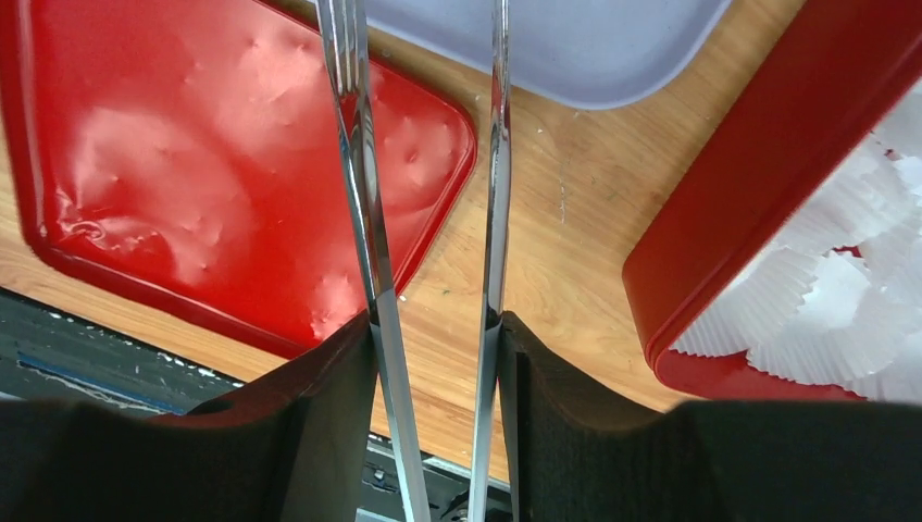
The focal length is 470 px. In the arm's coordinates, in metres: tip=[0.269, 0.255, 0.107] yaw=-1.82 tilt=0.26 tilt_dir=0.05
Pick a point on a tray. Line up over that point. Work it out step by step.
Tray: at (167, 98)
Where the gripper would land: (457, 199)
Offset right in the picture: about -0.123 m
Offset up in the picture: about 0.043 m
Picture right, in the arm's axes = (cos(yaw), sin(yaw)) = (cos(-1.82), sin(-1.82)) = (-0.247, -0.969)
Picture up, in the arm's axes = (-sin(yaw), cos(yaw)) = (0.969, -0.247)
Move = offset right * picture right + offset up * picture up = -0.123 * (-0.247, -0.969) + 0.043 * (0.969, -0.247) = (0.072, 0.109) m
New position = tip + move = (0.269, 0.255) + (0.072, 0.109) = (0.341, 0.364) m
Length of the move = sqrt(0.072^2 + 0.109^2) = 0.131 m
Already lined up (within 0.02 m)? 0.131 >= 0.02, so no
